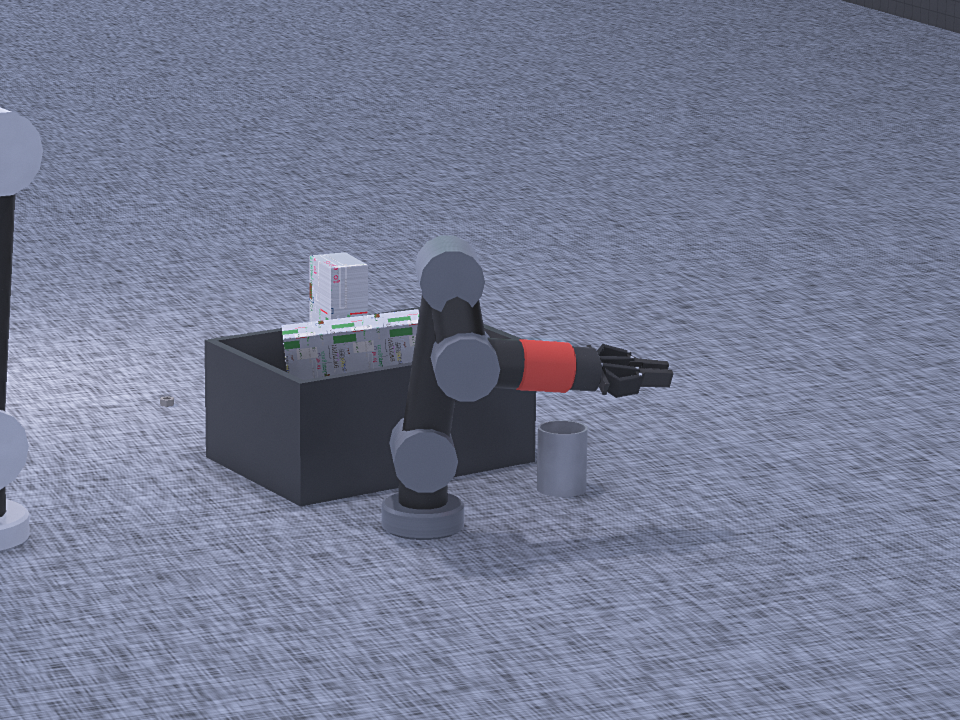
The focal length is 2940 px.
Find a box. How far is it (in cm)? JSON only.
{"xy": [349, 344], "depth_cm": 401.3}
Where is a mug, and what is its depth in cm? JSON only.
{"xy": [562, 458], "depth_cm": 394.6}
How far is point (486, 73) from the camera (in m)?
7.162
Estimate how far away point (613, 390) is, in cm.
374.9
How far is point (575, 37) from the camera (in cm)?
771.0
